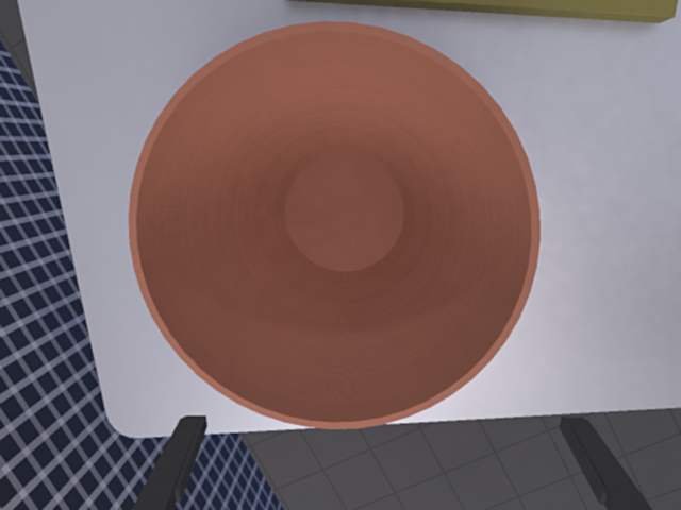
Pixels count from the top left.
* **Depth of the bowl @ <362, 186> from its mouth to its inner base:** 8.4 cm
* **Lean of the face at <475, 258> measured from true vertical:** 27 deg
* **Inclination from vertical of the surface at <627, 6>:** 89 deg
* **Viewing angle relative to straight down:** 13 deg
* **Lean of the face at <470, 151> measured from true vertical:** 26 deg
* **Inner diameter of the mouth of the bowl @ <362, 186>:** 15.4 cm
